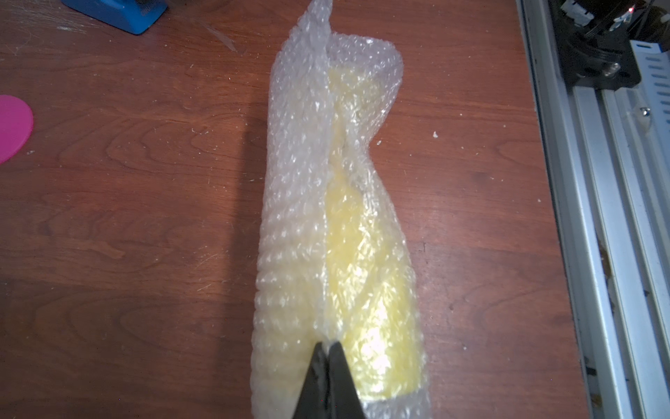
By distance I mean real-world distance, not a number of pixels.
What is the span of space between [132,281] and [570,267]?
14.08 inches

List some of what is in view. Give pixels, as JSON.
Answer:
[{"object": "yellow wine glass", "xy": [366, 272]}]

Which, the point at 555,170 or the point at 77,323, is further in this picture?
the point at 555,170

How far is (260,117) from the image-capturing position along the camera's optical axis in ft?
0.724

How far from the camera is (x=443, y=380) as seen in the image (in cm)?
16.5

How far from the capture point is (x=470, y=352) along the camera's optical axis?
171 millimetres

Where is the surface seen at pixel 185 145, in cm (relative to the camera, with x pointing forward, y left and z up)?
(21.0, 13.1, 5.7)

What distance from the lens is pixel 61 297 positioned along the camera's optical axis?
0.567 ft

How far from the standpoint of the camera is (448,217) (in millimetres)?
199

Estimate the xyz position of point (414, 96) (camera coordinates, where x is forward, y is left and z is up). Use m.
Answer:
(0.232, -0.083, 0.108)

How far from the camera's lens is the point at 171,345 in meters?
0.166

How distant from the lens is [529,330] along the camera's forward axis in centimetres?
17.6

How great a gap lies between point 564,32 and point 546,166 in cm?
14.3

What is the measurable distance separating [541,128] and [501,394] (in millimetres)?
238

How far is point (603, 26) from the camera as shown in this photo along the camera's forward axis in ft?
0.767

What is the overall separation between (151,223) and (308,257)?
16.4cm

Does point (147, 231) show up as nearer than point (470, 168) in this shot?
Yes

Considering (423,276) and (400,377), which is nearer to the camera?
(400,377)
